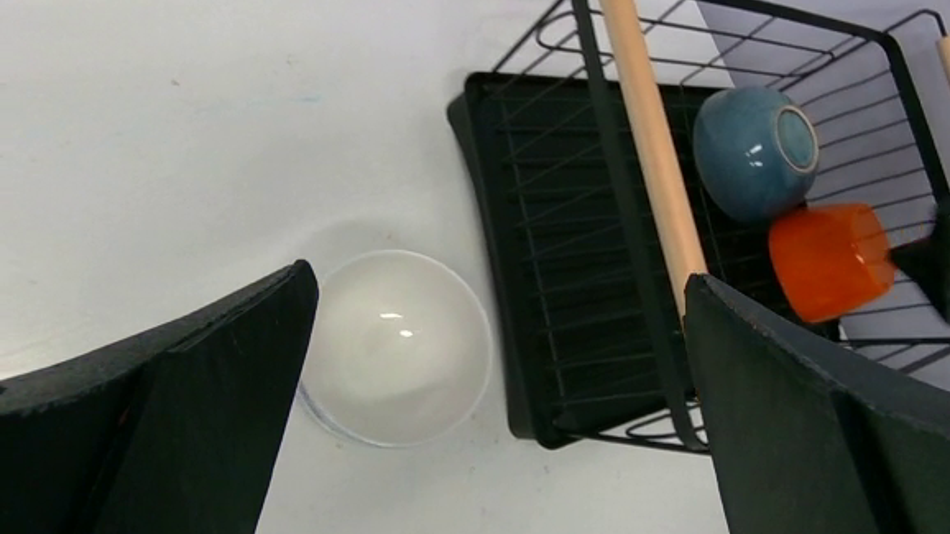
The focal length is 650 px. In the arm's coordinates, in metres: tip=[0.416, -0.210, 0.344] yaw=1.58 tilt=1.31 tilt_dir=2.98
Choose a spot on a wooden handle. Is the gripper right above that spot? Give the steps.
Wooden handle: pixel (681, 245)
Going straight down, the gripper lands at: (234, 394)
Gap right in the picture ≈ 0.162 m
Gap up in the picture ≈ 0.067 m
Picture right, in the arm's axes = (cos(yaw), sin(yaw)) = (cos(1.58), sin(1.58)) = (-0.009, 1.000)
Picture up, in the arm's axes = (-sin(yaw), cos(yaw)) = (-1.000, -0.009)
Move = gap right × picture right + gap up × picture up = 0.162 × (-0.009, 1.000) + 0.067 × (-1.000, -0.009) = (-0.068, 0.161) m
Target = tip + move = (0.416, -0.210) + (-0.068, 0.161) = (0.348, -0.049) m
Distance to move = √((-0.068)² + 0.161²) = 0.175 m
Lined up (within 0.02 m)? 0.175 ≥ 0.02, so no
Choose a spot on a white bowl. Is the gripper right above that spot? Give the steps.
White bowl: pixel (400, 359)
Going straight down, the gripper lands at: (234, 394)
Gap right in the picture ≈ 0.093 m
Gap up in the picture ≈ 0.027 m
Picture right, in the arm's axes = (cos(yaw), sin(yaw)) = (cos(1.58), sin(1.58)) = (-0.009, 1.000)
Picture up, in the arm's axes = (-sin(yaw), cos(yaw)) = (-1.000, -0.009)
Move = gap right × picture right + gap up × picture up = 0.093 × (-0.009, 1.000) + 0.027 × (-1.000, -0.009) = (-0.028, 0.093) m
Target = tip + move = (0.416, -0.210) + (-0.028, 0.093) = (0.388, -0.117) m
Distance to move = √((-0.028)² + 0.093²) = 0.097 m
Lined up (within 0.02 m)? 0.097 ≥ 0.02, so no
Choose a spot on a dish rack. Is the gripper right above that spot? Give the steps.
Dish rack: pixel (597, 368)
Going straight down, the gripper lands at: (234, 394)
Gap right in the picture ≈ 0.266 m
Gap up in the picture ≈ 0.037 m
Picture right, in the arm's axes = (cos(yaw), sin(yaw)) = (cos(1.58), sin(1.58)) = (-0.009, 1.000)
Picture up, in the arm's axes = (-sin(yaw), cos(yaw)) = (-1.000, -0.009)
Move = gap right × picture right + gap up × picture up = 0.266 × (-0.009, 1.000) + 0.037 × (-1.000, -0.009) = (-0.039, 0.266) m
Target = tip + move = (0.416, -0.210) + (-0.039, 0.266) = (0.377, 0.056) m
Distance to move = √((-0.039)² + 0.266²) = 0.269 m
Lined up (within 0.02 m)? 0.269 ≥ 0.02, so no
